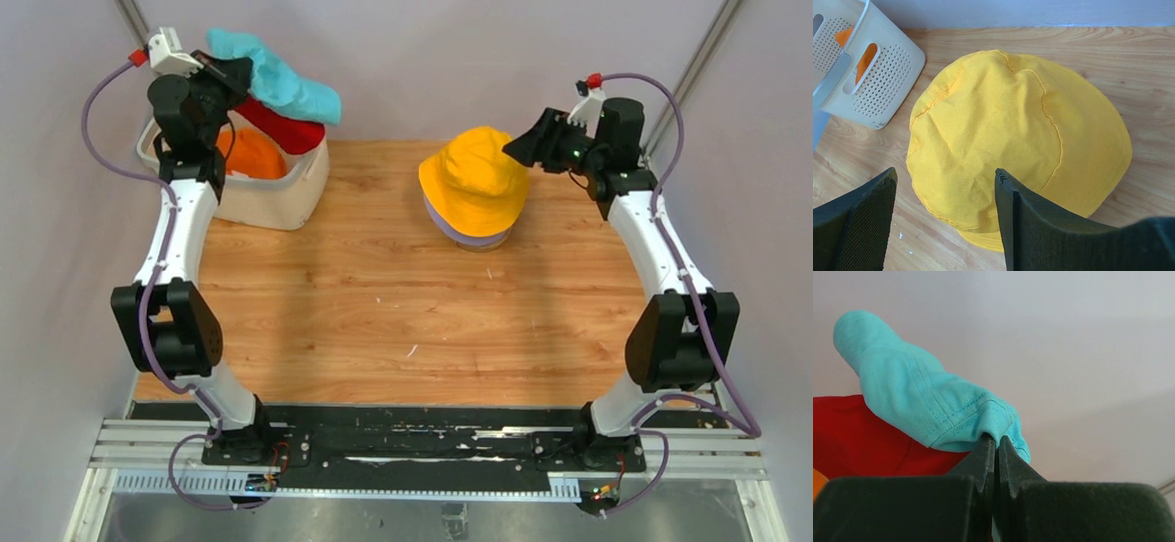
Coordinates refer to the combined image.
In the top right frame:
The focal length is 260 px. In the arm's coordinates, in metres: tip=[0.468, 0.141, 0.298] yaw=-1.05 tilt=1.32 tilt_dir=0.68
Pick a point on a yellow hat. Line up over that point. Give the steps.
Yellow hat: at (1016, 131)
Going straight down, the gripper lands at: (981, 190)
Gap right in the picture ≈ 0.032 m
Gap up in the picture ≈ 0.036 m
Picture right, in the arm's axes = (cos(yaw), sin(yaw)) = (cos(-1.05), sin(-1.05)) = (0.498, -0.867)
Picture up, in the arm's axes = (-sin(yaw), cos(yaw)) = (0.867, 0.498)
Move = gap right · picture right + gap up · picture up = 0.032 · (0.498, -0.867) + 0.036 · (0.867, 0.498) = (0.047, -0.010) m
Target = tip + move = (0.468, 0.141) + (0.047, -0.010) = (0.515, 0.131) m
Length of the move = √(0.047² + (-0.010)²) = 0.048 m
Already lined up (within 0.02 m)? 0.048 ≥ 0.02, so no
